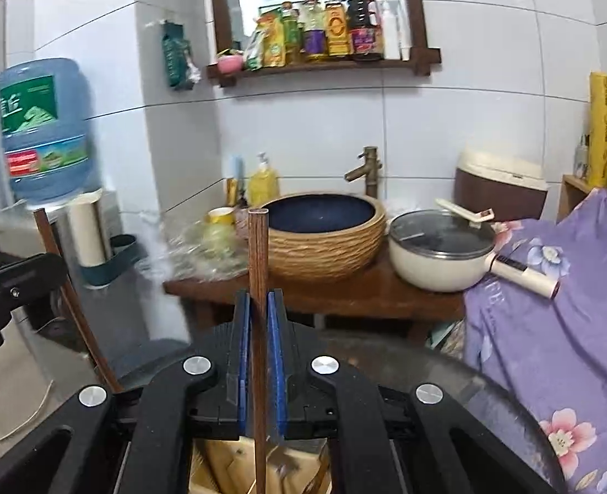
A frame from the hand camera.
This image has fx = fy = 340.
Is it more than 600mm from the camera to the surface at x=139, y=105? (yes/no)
yes
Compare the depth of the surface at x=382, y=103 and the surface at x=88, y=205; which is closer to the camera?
surface at x=88, y=205
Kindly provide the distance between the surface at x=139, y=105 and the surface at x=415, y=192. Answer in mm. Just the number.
899
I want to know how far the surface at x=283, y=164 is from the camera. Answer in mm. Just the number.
1160
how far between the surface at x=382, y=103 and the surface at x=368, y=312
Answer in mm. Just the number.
657
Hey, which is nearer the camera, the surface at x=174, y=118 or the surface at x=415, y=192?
surface at x=174, y=118
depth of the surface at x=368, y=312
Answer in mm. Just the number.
775
